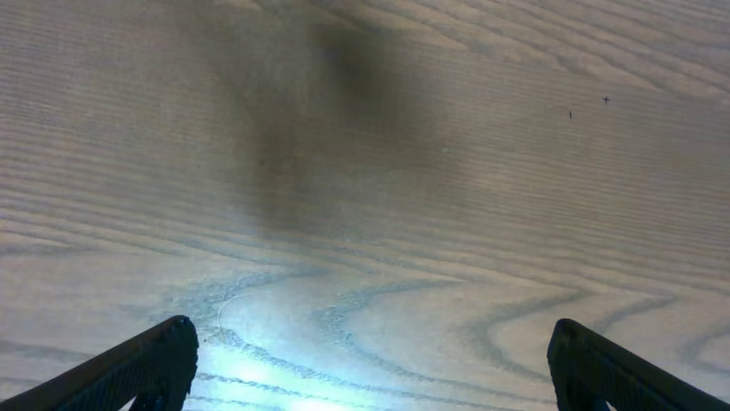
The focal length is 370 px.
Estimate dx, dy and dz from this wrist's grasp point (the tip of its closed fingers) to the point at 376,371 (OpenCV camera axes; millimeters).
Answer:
(7, 83, 167)

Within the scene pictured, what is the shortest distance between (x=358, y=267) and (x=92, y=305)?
6.79 inches

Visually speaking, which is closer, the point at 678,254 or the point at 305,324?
the point at 305,324

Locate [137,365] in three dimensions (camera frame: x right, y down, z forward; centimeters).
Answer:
(-4.7, 3.2, 7.4)

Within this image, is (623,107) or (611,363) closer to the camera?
(611,363)

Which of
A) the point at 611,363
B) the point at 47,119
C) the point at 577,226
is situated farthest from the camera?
the point at 577,226

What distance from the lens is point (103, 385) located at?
0.065 metres

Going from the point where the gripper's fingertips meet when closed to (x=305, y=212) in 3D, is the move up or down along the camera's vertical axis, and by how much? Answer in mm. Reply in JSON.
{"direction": "up", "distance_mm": 29}

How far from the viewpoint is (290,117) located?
26.4 cm

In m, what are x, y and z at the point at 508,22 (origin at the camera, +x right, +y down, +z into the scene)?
(0.114, -0.151, 0.301)

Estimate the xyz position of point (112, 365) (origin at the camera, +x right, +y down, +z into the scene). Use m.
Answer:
(-0.048, 0.030, 0.068)

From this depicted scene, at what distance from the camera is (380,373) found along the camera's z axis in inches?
10.34

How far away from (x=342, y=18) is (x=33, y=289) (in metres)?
0.274

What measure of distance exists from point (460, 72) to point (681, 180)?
0.722 feet

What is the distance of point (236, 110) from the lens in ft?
0.844

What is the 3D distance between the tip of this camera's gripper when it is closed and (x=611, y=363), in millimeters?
54

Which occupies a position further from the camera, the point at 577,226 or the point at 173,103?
the point at 577,226

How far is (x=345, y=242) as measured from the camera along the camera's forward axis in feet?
0.868

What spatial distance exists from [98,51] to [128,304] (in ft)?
0.551

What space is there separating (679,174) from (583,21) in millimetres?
157

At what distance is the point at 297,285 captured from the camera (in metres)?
0.257

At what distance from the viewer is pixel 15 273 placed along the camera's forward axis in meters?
0.227

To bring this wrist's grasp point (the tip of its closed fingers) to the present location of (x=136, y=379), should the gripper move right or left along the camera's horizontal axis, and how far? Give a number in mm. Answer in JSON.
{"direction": "left", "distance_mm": 46}

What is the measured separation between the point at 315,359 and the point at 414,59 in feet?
0.758

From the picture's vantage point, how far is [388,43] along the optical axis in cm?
28.1

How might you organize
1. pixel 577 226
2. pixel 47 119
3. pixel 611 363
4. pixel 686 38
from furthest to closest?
pixel 686 38, pixel 577 226, pixel 47 119, pixel 611 363

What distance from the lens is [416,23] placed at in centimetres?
28.6
